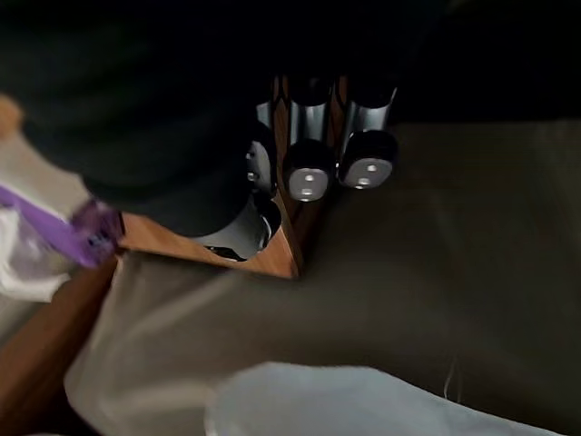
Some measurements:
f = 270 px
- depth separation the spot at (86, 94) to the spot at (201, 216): 0.04 metres
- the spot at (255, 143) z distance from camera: 0.08 metres
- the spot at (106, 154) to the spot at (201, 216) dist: 0.03 metres
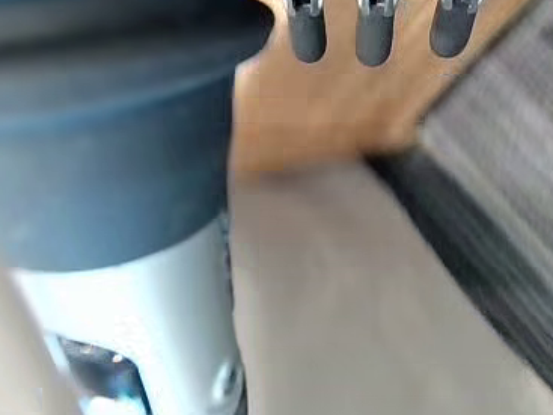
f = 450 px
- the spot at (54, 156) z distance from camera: 0.06 metres
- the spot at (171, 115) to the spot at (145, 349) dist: 0.04 metres
